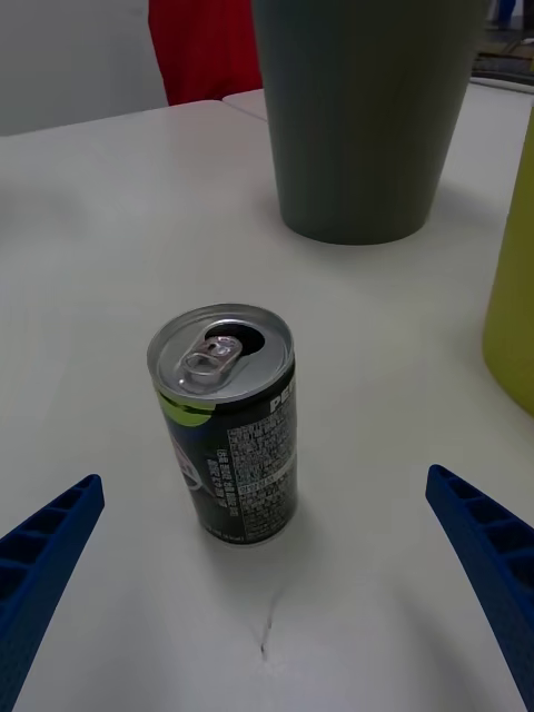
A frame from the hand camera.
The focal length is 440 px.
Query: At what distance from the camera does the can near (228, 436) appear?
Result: approx. 15.1 cm
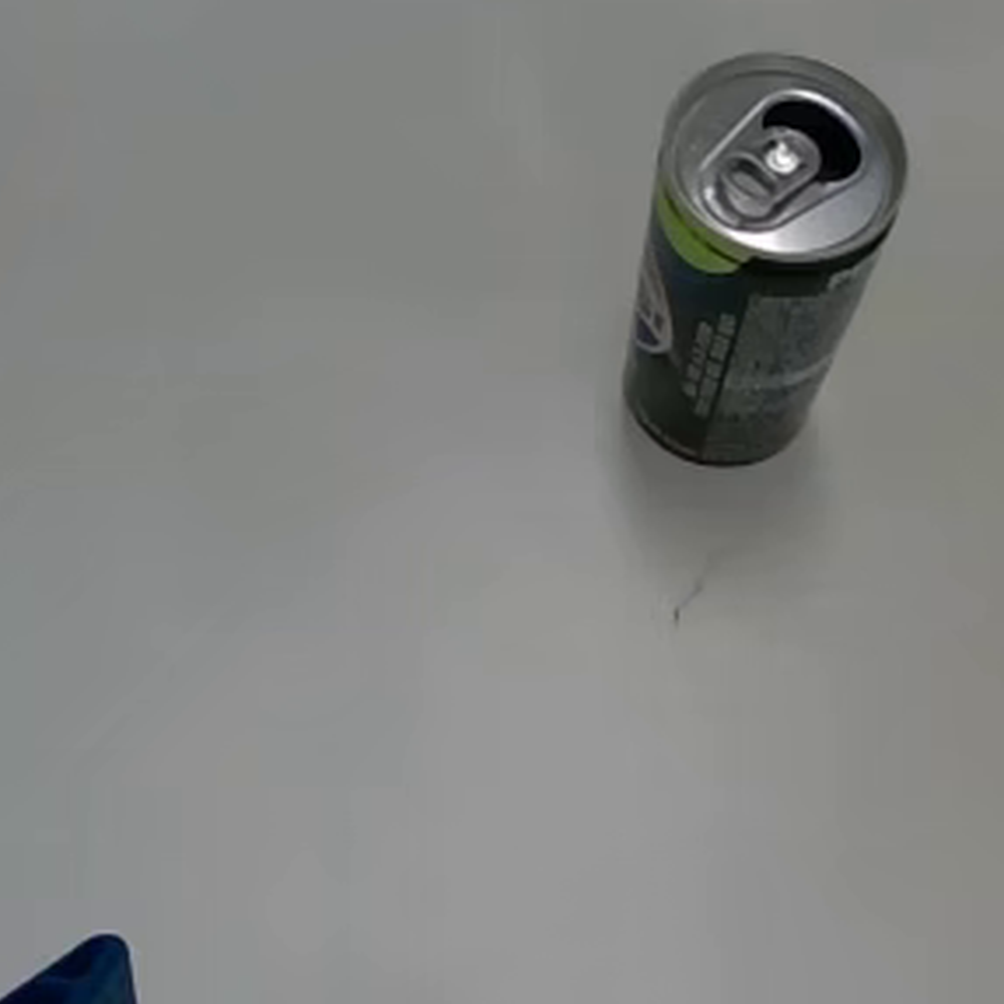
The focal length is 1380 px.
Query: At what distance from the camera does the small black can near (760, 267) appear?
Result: approx. 28.2 cm
